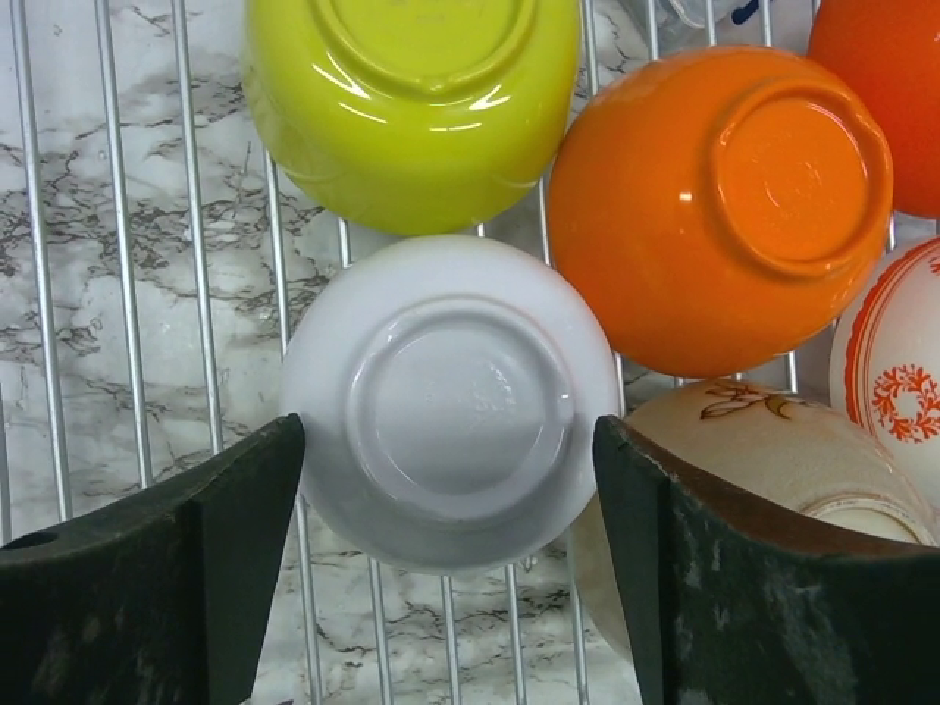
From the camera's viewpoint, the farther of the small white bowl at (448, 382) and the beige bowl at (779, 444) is the beige bowl.
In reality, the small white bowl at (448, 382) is 8.2 cm wide.
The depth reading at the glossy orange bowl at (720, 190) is 15.4 cm.
